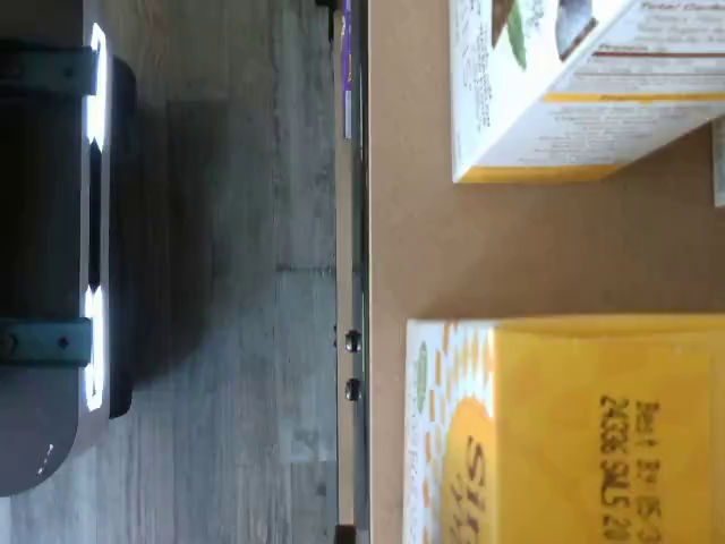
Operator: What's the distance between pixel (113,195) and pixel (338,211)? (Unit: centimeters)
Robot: 28.4
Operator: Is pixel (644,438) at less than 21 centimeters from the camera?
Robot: yep
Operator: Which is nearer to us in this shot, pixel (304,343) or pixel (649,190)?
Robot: pixel (649,190)
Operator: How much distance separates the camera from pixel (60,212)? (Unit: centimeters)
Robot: 62.1
